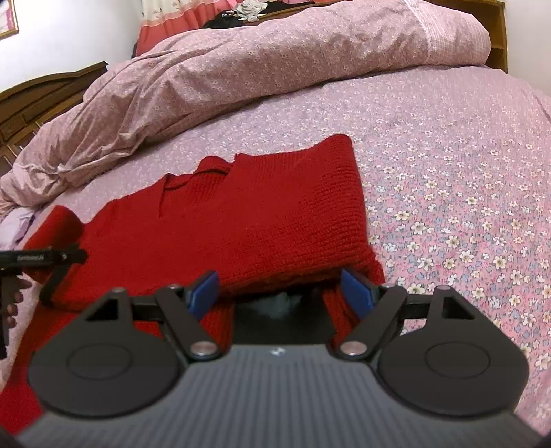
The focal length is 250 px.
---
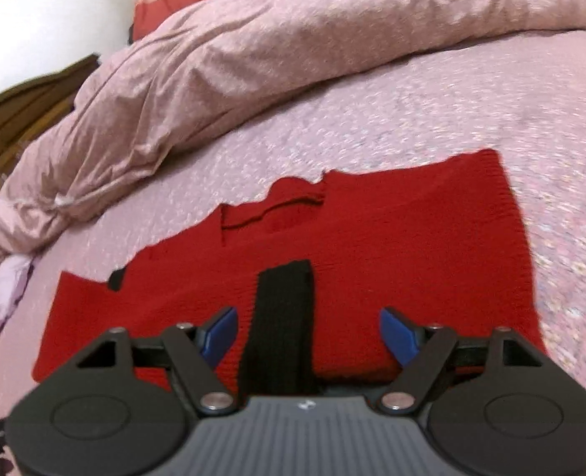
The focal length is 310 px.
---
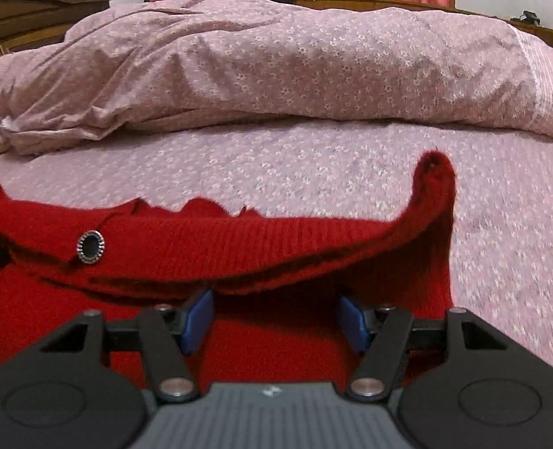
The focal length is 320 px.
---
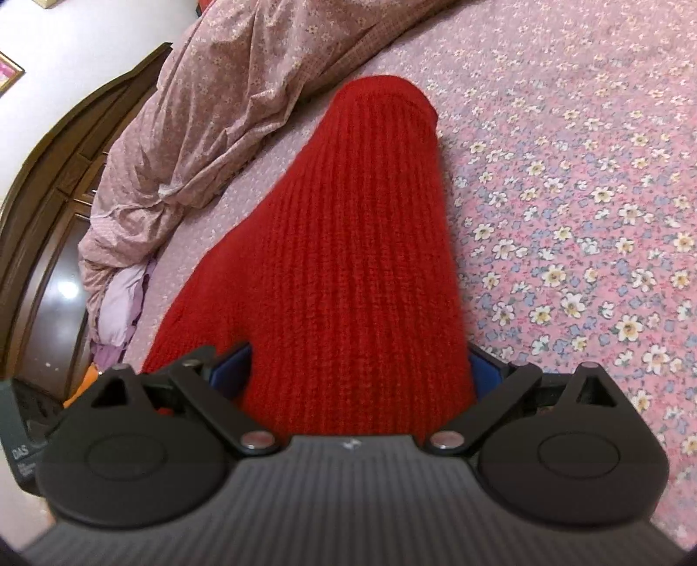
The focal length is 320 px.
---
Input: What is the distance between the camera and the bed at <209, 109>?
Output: 16.7 in.
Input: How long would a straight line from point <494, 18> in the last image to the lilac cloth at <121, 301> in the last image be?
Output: 35.9 in.
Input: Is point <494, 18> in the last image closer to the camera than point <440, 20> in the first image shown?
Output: Yes.
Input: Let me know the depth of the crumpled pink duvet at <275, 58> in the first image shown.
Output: 19.1 in.
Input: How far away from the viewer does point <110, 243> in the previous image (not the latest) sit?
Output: 6.6 in.
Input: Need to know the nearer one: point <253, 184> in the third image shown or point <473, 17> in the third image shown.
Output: Point <253, 184> in the third image shown.
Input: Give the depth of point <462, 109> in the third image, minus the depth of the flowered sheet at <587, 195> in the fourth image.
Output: 12.5 in.
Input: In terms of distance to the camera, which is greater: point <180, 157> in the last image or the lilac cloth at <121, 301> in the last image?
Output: The lilac cloth at <121, 301> in the last image.
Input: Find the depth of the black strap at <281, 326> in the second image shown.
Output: 7.1 in.
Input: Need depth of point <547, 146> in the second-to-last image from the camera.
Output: 16.7 in.
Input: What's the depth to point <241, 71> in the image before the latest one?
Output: 18.1 in.
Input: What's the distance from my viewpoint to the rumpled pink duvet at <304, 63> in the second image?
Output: 17.4 in.
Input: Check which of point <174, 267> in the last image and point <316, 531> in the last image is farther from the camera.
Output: Point <174, 267> in the last image.
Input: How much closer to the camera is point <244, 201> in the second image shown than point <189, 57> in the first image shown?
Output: 7.1 in.
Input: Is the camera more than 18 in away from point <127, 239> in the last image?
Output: Yes.
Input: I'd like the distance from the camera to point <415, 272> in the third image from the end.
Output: 7.1 in.
